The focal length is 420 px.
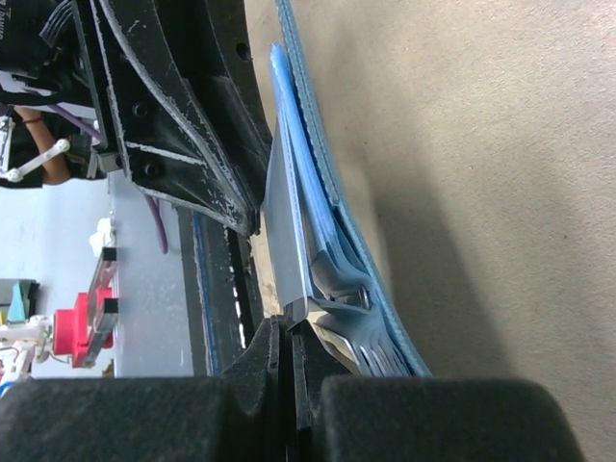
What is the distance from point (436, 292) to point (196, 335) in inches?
11.26

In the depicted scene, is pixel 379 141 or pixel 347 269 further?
pixel 379 141

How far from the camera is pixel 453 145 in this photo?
0.560ft

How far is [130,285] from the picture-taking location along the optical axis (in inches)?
27.72

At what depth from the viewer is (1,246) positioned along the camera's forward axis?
2683mm

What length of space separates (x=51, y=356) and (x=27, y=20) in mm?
1041

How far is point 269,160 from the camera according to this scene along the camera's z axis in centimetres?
17.8

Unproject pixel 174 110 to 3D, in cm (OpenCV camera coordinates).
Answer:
(-5.5, -5.0, 17.1)

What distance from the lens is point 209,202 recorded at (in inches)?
7.46

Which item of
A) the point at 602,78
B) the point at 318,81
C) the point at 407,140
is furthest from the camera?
the point at 318,81

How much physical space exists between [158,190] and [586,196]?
0.574ft

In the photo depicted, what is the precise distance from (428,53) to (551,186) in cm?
8.2

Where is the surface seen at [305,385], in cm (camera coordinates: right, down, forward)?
(-0.1, 3.2, 8.5)

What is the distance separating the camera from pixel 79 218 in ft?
9.623

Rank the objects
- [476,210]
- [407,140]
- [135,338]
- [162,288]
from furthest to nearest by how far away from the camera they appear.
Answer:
[135,338] > [162,288] > [407,140] > [476,210]

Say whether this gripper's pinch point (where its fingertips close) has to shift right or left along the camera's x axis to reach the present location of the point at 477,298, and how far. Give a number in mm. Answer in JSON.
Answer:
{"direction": "right", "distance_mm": 71}

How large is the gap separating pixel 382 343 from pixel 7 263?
323.8 cm

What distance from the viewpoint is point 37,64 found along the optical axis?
223 millimetres

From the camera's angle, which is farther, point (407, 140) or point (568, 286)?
point (407, 140)

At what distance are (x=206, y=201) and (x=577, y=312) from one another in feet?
0.486

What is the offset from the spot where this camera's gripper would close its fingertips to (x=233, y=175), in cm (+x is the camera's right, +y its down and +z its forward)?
(-2.4, -6.1, 2.8)

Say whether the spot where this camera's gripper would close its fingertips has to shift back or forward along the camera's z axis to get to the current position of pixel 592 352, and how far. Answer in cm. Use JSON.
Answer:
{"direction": "back", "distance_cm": 2.1}

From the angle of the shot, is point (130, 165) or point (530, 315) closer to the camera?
point (530, 315)

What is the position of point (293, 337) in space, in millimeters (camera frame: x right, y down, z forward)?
(-4, 30, 118)

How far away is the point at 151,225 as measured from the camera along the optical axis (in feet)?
1.915

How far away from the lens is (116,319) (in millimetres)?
808

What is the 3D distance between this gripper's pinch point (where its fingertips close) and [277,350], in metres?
0.039
